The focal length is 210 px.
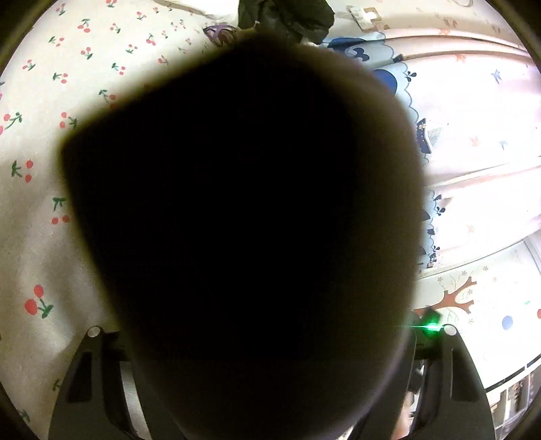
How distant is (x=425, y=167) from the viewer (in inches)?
34.53

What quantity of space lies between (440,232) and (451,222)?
0.10 meters

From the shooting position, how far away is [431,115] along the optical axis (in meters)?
0.70

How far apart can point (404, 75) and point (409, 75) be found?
0.100 ft

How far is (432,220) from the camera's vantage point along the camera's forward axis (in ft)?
3.20

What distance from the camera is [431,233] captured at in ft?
3.42

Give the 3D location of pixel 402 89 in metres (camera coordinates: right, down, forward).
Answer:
(0.615, -0.635, 0.677)

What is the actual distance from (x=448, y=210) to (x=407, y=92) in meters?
0.70

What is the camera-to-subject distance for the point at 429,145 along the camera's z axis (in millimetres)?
795

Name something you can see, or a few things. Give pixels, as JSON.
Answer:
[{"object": "cherry sheet", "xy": [34, 237]}]

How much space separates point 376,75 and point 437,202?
2.399 ft

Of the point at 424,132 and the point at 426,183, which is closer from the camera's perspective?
the point at 424,132

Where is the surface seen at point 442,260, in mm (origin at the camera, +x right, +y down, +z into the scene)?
(1302, 272, 1180)

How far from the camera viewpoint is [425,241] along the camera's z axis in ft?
3.58

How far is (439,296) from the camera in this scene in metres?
1.22

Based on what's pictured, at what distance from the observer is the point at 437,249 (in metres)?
1.12
